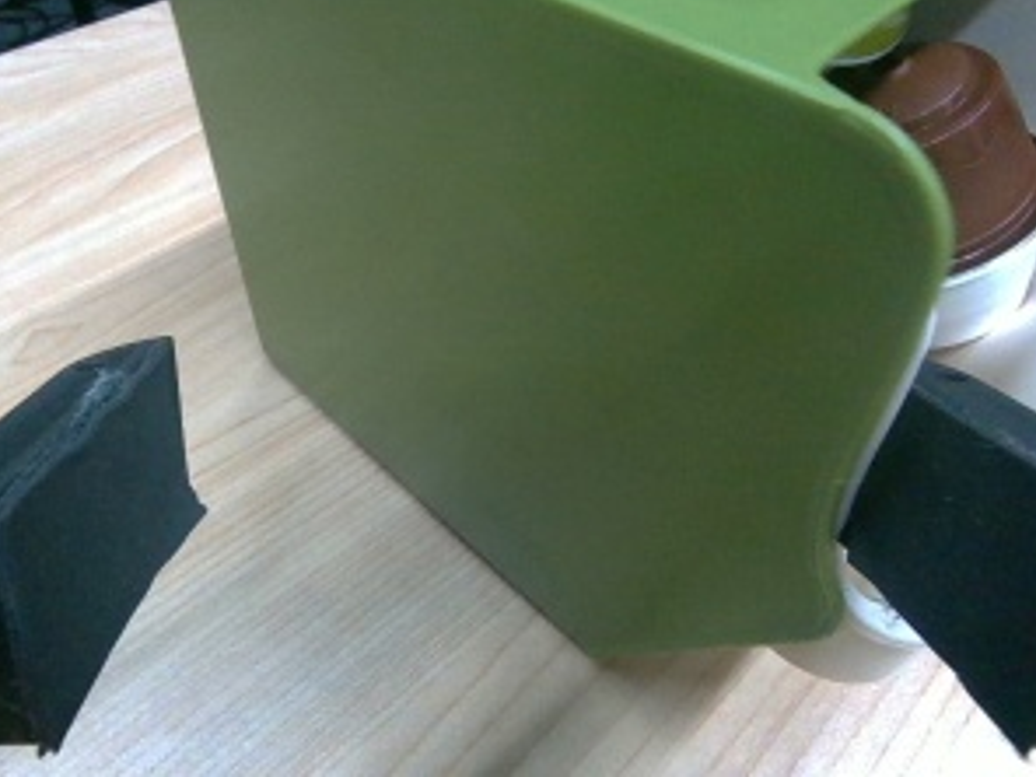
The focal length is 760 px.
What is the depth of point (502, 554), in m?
0.162
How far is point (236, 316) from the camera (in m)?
0.228
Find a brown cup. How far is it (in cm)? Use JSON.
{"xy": [943, 96], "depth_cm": 14.5}
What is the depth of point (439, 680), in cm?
15.7
